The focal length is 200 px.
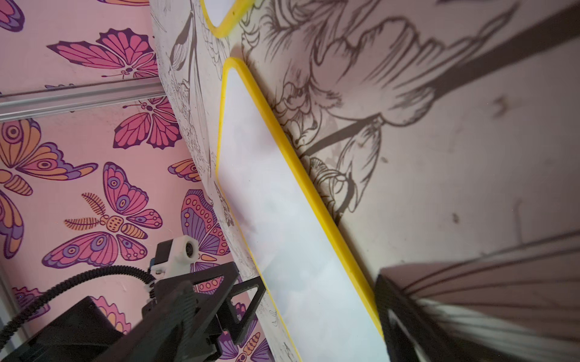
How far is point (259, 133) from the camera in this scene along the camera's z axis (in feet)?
0.46

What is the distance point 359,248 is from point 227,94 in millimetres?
139

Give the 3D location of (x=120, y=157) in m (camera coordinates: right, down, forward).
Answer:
(-0.379, -0.044, 0.470)

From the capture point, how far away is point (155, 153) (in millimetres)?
503

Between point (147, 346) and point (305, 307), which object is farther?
point (305, 307)

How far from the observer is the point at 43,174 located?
410mm

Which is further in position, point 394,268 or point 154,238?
point 154,238

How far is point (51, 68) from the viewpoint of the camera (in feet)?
1.20

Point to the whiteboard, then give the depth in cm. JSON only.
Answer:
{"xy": [282, 235], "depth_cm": 17.2}

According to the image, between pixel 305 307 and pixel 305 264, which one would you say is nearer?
pixel 305 264

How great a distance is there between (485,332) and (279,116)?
0.391ft

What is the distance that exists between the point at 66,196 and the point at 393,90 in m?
0.61

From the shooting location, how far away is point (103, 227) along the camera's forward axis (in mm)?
443

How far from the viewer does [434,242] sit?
0.07 meters

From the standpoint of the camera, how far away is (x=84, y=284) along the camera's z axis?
420mm

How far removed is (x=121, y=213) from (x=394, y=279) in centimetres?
55.9

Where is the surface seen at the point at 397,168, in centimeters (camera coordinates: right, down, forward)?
(3.9, -0.3, 7.2)

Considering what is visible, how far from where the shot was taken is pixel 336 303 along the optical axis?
0.441ft
